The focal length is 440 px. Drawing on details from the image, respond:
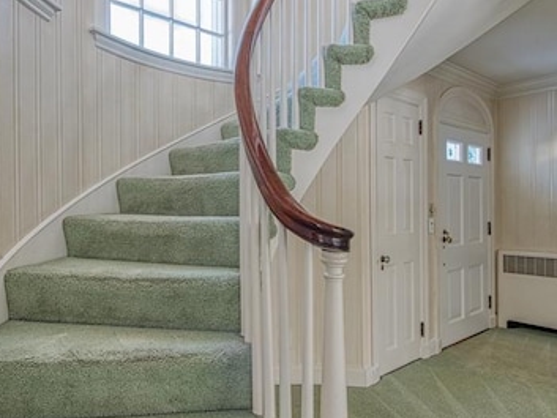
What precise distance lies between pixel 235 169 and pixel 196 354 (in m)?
1.30

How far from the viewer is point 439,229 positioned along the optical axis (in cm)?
375

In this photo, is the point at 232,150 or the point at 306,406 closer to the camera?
the point at 306,406

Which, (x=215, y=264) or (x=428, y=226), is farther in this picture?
(x=428, y=226)

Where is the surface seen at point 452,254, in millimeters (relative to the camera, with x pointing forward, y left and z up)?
(3924, -1418, -383)

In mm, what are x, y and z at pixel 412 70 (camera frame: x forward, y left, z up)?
(2682, -756, 811)

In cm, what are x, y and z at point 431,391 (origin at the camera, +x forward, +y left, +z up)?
(288, -92, -114)

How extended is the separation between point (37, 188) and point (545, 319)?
14.3 ft

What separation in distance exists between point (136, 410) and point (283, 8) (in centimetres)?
171

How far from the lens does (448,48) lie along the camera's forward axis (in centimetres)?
271

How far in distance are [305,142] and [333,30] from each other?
2.04 feet

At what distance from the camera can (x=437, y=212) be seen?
3732 millimetres

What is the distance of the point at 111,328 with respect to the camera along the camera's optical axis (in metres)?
1.53

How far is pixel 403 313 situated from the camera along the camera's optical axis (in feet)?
10.9

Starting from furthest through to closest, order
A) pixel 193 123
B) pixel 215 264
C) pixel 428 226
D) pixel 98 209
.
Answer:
pixel 428 226
pixel 193 123
pixel 98 209
pixel 215 264

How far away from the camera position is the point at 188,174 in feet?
8.72

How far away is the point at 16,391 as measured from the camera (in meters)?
1.21

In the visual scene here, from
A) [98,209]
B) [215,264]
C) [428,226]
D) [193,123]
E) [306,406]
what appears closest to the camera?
[306,406]

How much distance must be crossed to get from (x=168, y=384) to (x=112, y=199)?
1.34 metres

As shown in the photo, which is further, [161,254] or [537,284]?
[537,284]

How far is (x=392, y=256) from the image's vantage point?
10.5 ft

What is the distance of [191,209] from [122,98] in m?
0.87

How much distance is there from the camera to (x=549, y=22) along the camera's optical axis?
315cm
